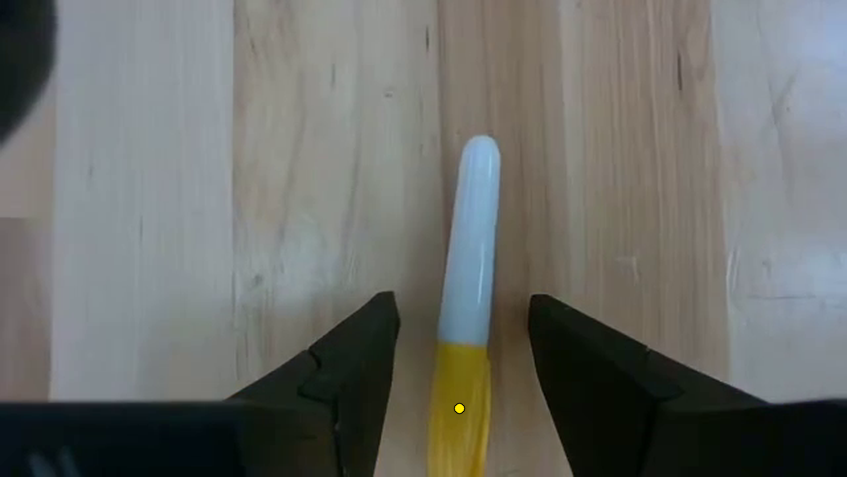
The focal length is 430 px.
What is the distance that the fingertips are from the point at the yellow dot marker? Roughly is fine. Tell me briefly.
The point at the yellow dot marker sits 1 inch from the gripper's fingertips.
